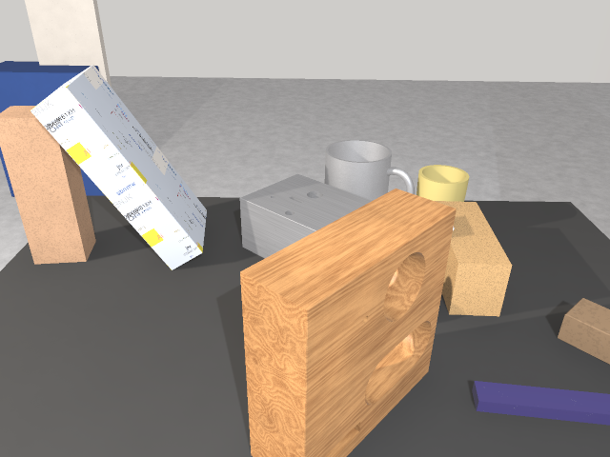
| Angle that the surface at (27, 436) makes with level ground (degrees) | 0 |
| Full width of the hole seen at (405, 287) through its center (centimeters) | 5.1 |
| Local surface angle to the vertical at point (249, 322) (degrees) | 0 |
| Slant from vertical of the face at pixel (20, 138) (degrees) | 0 |
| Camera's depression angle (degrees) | 29 |
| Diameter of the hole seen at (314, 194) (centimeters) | 1.9 |
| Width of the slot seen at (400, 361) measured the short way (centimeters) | 4.2 |
